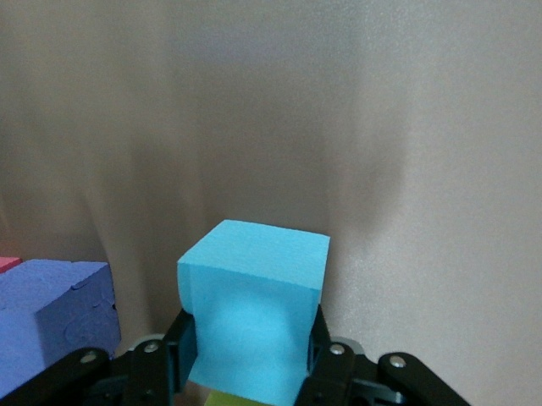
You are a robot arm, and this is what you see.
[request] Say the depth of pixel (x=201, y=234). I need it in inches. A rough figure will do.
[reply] 8
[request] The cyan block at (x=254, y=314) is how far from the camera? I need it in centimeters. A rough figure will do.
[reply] 13
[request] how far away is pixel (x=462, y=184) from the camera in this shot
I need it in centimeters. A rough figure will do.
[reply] 16
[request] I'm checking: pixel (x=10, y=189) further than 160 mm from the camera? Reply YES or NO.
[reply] YES
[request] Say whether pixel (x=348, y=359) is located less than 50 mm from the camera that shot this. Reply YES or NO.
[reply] NO
